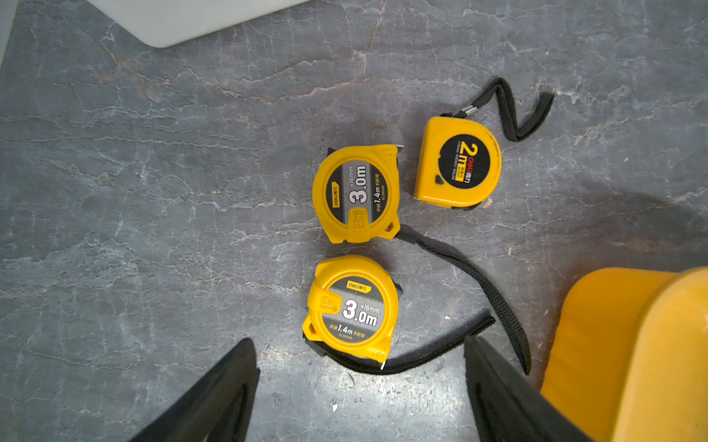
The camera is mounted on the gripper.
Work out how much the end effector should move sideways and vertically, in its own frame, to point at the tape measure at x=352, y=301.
Move 0.003 m left and 0.030 m down.
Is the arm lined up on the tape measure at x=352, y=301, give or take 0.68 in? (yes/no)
No
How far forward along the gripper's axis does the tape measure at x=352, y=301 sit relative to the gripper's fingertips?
About 0.056 m along the axis.
